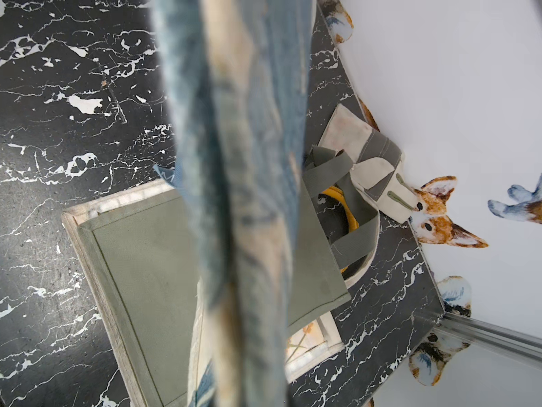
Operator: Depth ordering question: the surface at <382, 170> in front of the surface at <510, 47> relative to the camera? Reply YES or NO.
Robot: NO
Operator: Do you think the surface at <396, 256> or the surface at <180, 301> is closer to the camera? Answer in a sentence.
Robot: Depth-wise, of the surface at <396, 256> and the surface at <180, 301>, the nearer is the surface at <180, 301>.
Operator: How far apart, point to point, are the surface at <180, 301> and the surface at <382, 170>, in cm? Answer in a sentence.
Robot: The vector from the surface at <180, 301> to the surface at <382, 170> has a length of 41.8 cm.
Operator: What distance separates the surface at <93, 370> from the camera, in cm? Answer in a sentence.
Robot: Along the camera's viewing axis, the surface at <93, 370> is 27.9 cm out.
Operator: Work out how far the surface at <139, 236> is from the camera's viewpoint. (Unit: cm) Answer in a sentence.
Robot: The depth of the surface at <139, 236> is 28.3 cm.
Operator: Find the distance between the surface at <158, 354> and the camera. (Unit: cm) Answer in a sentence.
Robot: Seen from the camera, the surface at <158, 354> lies at a depth of 28.0 cm.
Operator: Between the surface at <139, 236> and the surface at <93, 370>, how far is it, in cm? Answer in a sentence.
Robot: The 3D distance between the surface at <93, 370> and the surface at <139, 236> comes to 17.6 cm.
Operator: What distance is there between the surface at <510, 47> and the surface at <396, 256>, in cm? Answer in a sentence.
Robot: The surface at <510, 47> and the surface at <396, 256> sit about 35.1 cm from each other.
